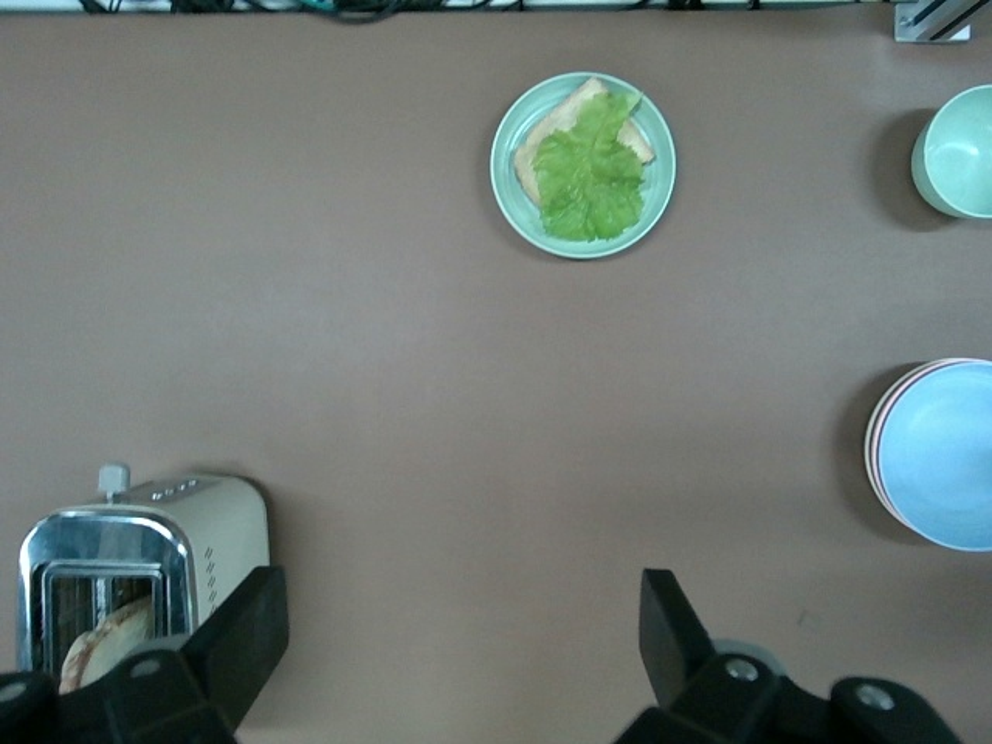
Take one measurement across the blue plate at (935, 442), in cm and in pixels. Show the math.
Actual size: about 18.4 cm
Edge pixels: (934, 372), (934, 541)
Apparent size = 541 - 372 = 169 px
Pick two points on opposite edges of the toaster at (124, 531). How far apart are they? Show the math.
Actual size: about 16.3 cm
Edge pixels: (104, 467), (158, 637)
Apparent size = sqrt((158 - 104)^2 + (637 - 467)^2) = 178 px
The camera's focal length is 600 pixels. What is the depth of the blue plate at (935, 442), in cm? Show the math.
Depth = focal length * actual size / apparent size = 600 * 18.4 / 169 = 65.3 cm
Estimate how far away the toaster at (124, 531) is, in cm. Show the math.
Depth = focal length * actual size / apparent size = 600 * 16.3 / 178 = 54.9 cm
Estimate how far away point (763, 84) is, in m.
0.670
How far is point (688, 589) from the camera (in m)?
0.680
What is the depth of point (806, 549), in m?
0.679
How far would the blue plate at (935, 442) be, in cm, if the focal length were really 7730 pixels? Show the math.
Depth = focal length * actual size / apparent size = 7730 * 18.4 / 169 = 841.6 cm
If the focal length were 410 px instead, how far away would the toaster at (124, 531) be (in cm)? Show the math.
Depth = focal length * actual size / apparent size = 410 * 16.3 / 178 = 37.5 cm
